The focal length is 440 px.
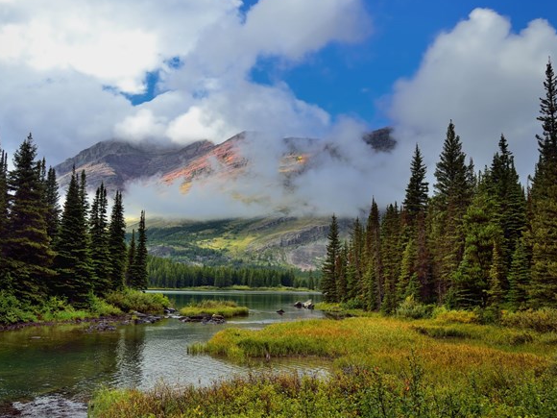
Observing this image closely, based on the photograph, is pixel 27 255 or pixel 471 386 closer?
pixel 471 386

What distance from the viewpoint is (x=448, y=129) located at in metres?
71.0

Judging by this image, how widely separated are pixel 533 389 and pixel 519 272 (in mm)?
40672

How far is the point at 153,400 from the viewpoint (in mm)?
15235

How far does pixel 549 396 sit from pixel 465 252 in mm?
41828

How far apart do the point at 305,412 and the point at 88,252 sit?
6670 centimetres

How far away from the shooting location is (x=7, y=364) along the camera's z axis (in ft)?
91.6

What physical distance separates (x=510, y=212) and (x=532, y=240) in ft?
54.6

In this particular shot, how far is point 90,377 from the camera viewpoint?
85.7 feet

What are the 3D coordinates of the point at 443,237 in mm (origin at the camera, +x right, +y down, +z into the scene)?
(22359, 3910, 61376)

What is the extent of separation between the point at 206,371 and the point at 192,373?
1.01 metres

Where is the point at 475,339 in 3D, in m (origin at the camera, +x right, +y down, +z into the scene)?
(16.01, 10.63, 36.98)

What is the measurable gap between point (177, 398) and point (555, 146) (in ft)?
209

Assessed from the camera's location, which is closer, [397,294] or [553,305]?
[553,305]

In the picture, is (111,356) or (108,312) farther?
(108,312)

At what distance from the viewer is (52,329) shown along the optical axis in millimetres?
49463

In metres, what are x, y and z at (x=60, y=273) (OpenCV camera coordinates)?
(-32.82, 9.71, 64.32)

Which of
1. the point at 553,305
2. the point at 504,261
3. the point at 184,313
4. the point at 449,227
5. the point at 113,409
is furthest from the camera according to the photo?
the point at 184,313

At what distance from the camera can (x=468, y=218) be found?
172ft

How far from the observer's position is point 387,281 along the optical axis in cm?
7583

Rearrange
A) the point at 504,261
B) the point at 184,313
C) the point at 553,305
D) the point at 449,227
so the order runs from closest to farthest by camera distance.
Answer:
the point at 553,305 < the point at 504,261 < the point at 449,227 < the point at 184,313

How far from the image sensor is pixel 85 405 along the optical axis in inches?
785

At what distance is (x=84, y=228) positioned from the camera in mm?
68937
